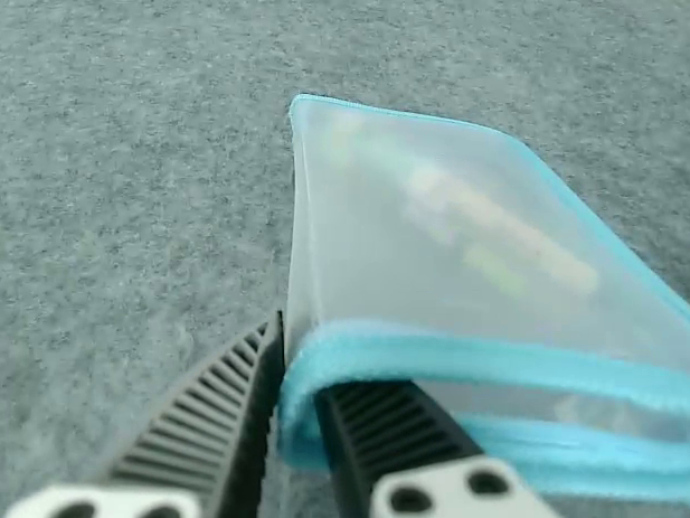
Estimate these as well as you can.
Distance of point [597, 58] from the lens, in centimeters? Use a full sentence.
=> Looking through the camera, point [597, 58] is about 34.4 cm away.
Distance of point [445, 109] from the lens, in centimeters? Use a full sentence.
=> Looking through the camera, point [445, 109] is about 29.8 cm away.
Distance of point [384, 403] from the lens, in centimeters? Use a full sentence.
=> Looking through the camera, point [384, 403] is about 10.0 cm away.
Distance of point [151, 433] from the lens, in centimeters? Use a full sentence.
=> Looking through the camera, point [151, 433] is about 8.9 cm away.
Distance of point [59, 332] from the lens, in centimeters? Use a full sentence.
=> Looking through the camera, point [59, 332] is about 19.6 cm away.
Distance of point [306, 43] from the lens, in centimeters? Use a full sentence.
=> Looking through the camera, point [306, 43] is about 31.9 cm away.
